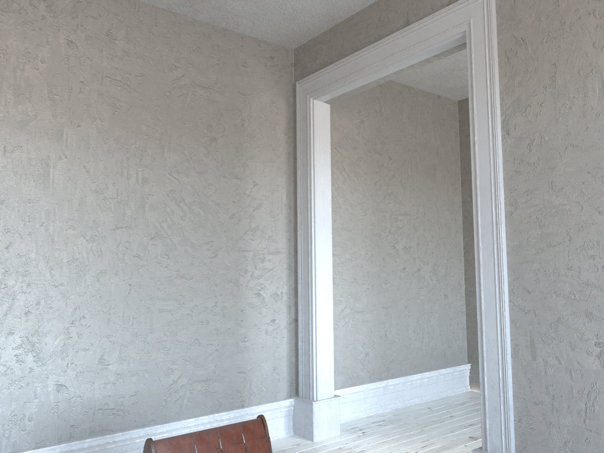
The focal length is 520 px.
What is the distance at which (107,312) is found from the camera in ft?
11.4

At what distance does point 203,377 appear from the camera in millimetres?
3879

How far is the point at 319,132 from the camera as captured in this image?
173 inches

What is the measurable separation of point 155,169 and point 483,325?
8.10 ft

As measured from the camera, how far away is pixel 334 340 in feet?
15.4

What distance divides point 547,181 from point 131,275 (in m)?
2.71

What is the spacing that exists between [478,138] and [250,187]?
6.34ft

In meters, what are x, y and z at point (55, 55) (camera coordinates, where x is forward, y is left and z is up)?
(3.41, 1.75, 1.12)

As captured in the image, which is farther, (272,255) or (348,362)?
(348,362)

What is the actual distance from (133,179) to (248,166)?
94cm

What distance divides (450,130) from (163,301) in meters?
3.80

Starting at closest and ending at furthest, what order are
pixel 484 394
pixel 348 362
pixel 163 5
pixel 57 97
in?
1. pixel 484 394
2. pixel 57 97
3. pixel 163 5
4. pixel 348 362

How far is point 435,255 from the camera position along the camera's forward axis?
5.65 m

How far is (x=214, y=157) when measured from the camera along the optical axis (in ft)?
13.4

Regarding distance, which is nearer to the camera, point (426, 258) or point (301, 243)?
point (301, 243)

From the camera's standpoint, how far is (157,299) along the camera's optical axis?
3706mm

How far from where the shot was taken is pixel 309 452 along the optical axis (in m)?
3.85

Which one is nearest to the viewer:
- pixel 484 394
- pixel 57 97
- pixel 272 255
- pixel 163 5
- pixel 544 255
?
pixel 544 255

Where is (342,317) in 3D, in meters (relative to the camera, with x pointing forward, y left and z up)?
(4.77, -0.17, -0.83)

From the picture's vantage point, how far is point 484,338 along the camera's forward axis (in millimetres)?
2964

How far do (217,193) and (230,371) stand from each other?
1.38 metres

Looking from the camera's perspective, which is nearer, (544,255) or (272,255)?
(544,255)

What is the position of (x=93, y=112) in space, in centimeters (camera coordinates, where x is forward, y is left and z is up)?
(353, 156, 77)
